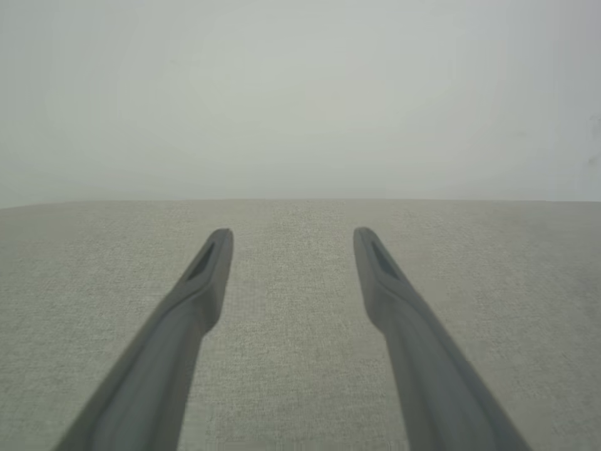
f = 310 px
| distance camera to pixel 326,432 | 7.2 in. |
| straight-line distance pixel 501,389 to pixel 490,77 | 21.0 in. |
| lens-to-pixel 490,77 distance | 20.7 in. |
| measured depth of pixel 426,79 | 20.4 in. |
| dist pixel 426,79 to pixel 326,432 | 21.5 in. |
